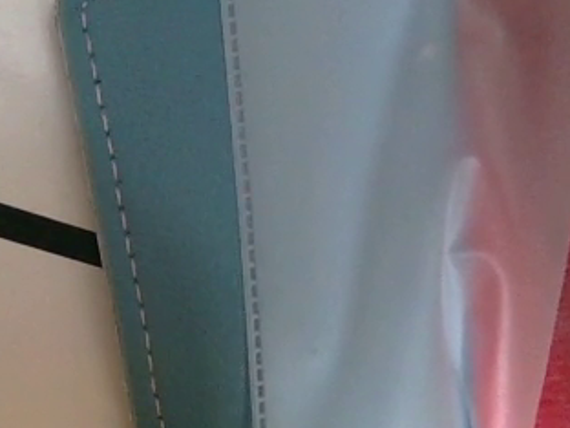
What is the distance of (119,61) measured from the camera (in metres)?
0.082

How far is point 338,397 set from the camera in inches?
3.72

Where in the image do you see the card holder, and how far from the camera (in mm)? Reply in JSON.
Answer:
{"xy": [130, 187], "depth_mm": 83}

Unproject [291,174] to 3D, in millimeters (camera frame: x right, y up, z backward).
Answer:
(1, 5, -90)

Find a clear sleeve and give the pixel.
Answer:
(349, 224)

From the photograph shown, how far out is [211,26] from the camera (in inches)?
3.36

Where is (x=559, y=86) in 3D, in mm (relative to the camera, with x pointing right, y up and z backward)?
(35, 16, -101)

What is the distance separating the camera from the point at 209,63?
8.5 centimetres

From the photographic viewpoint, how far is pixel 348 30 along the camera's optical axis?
9.2 centimetres

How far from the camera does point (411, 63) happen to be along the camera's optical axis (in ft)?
0.317

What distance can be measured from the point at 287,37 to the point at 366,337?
39 millimetres

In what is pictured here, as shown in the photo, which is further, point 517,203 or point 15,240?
point 517,203

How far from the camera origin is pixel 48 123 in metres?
0.083

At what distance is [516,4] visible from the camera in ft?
0.328

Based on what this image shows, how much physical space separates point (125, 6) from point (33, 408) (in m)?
0.049

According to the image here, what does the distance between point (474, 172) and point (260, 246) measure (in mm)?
31
